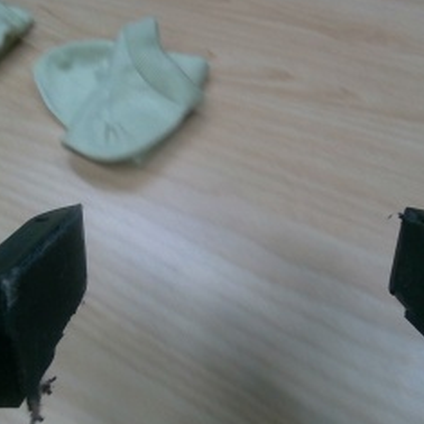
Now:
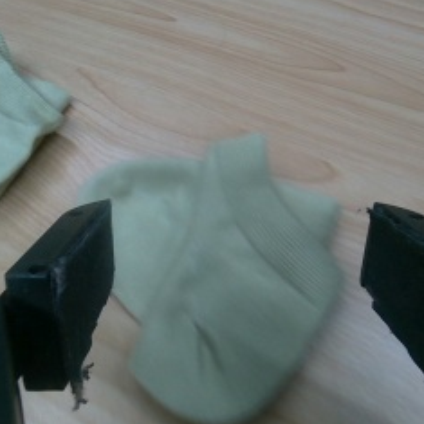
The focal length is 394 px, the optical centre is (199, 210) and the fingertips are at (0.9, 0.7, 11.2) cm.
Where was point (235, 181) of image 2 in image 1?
[135, 44]
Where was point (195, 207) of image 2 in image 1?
[111, 63]
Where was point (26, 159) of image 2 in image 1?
out of view
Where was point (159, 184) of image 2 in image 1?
[90, 58]
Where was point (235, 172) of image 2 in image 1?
[136, 39]
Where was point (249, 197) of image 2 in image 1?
[144, 51]
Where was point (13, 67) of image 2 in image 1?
out of view
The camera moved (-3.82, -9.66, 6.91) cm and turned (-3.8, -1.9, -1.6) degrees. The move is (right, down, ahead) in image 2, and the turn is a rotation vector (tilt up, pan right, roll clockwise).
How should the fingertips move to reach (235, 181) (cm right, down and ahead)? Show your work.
In image 1: (135, 44)
Lens distortion: small
Corrected for the turn = (135, 44) rotated by (3.8, 1.9, 1.6) degrees = (152, 12)
Parallax in y = 12 − 181 = -169 px
Pixels from centre = 12 − 210 = -198 px
Depth = (focal length × move down − pixels from centre × move ahead) / parallax = (394 × (-9.66) − (-198) × 6.91) / (-169) = (-3806.04 − (-1368.18)) / (-169) = -2437.86 / (-169) = 14.4 cm
Right of the camera = (x − centre x) × depth / focal length = (235 − 199) × 14.4 / 394 = 1.3 cm
Down from the camera = (y − centre y) × depth / focal length = (181 − 210) × 14.4 / 394 = -1.1 cm
Offset = (right, down, depth) − fingertips = (1.3, -1.1, 14.4) − (0.9, 0.7, 11.2) = (0.4, -1.8, 3.2) cm
If I closed now, would that point be between the fingertips? no
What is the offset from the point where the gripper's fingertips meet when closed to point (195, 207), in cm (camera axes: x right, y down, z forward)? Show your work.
In image 1: (111, 63)
Lens distortion: small
Corrected for the turn = (111, 63) rotated by (3.8, 1.9, 1.6) degrees = (127, 31)
Parallax in y = 31 − 207 = -176 px
Pixels from centre = 31 − 210 = -179 px
Depth = (focal length × move down − pixels from centre × move ahead) / parallax = (394 × (-9.66) − (-179) × 6.91) / (-176) = (-3806.04 − (-1236.89)) / (-176) = -2569.15 / (-176) = 14.6 cm
Right of the camera = (x − centre x) × depth / focal length = (195 − 199) × 14.6 / 394 = -0.1 cm
Down from the camera = (y − centre y) × depth / focal length = (207 − 210) × 14.6 / 394 = -0.1 cm
Offset = (right, down, depth) − fingertips = (-0.1, -0.1, 14.6) − (0.9, 0.7, 11.2) = (-1.0, -0.8, 3.4) cm
If I closed now, would that point be between the fingertips? no
